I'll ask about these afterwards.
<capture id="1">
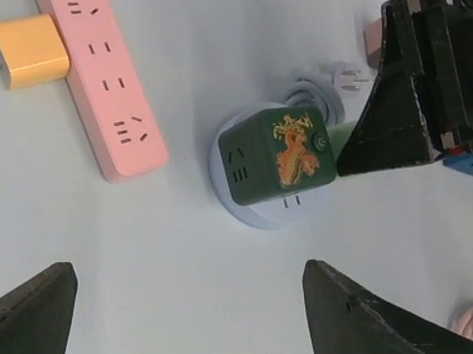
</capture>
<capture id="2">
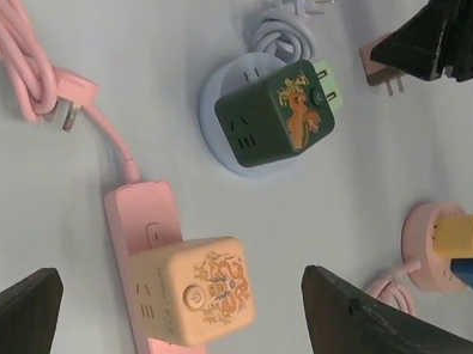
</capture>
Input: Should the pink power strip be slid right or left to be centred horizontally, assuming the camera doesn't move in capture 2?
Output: Right
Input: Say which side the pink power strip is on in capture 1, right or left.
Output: Left
